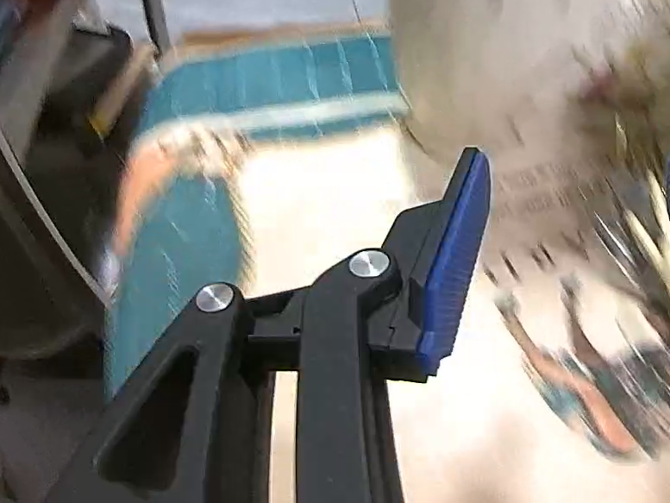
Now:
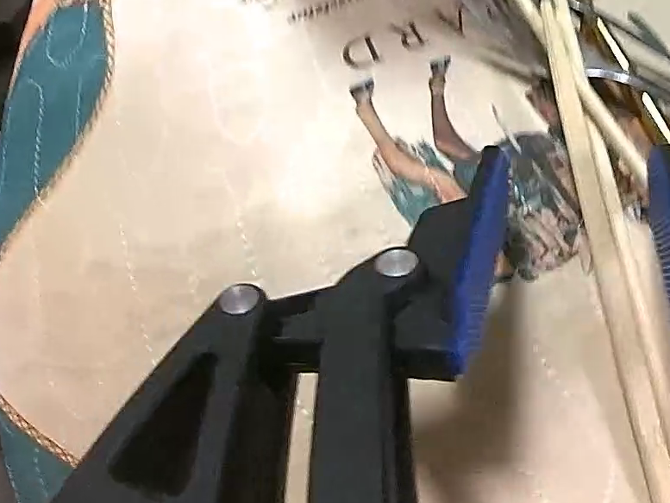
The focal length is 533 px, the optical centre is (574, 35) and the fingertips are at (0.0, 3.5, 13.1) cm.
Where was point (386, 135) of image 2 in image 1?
[534, 346]
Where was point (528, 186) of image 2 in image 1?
[650, 388]
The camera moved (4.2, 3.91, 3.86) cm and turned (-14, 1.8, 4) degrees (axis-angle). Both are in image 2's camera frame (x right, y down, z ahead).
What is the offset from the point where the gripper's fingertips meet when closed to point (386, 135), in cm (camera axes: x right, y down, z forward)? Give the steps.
Match in image 1: (534, 346)
Lens distortion: large, but it mostly cancels out here
Without the rotation = (534, 346) rotated by (14, -1.8, -4) degrees = (537, 193)
Parallax in x = 537 - 386 = 151 px
Pixels from centre = 537 - 574 = -37 px
Depth = (focal length · move right - pixels from centre · move ahead) / parallax = (533 · 4.2 - (-37) · 3.86) / 151 = (2238.6 - (-142.82)) / 151 = 2381.42 / 151 = 15.8 cm
Right of the camera ≈ -5.9 cm
Down from the camera ≈ 3.1 cm
Offset = (right, down, depth) - fingertips = (-5.9, 3.1, 15.8) - (0.0, 3.5, 13.1) = (-5.9, -0.4, 2.7) cm
Is that point where the fingertips would close? no
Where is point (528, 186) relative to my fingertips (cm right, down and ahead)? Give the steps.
Match in image 1: (650, 388)
Lens distortion: too large to triangulate
Depth by eye ≈ 14.7 cm
Right of the camera = (x - centre x) · depth / focal length = (528 - 574) · 14.7 / 533 = -1.3 cm
Down from the camera = (y - centre y) · depth / focal length = (186 - 35) · 14.7 / 533 = 4.2 cm
Offset = (right, down, depth) - fingertips = (-1.3, 4.2, 14.7) - (0.0, 3.5, 13.1) = (-1.3, 0.7, 1.6) cm
Is that point where the fingertips would close? maybe
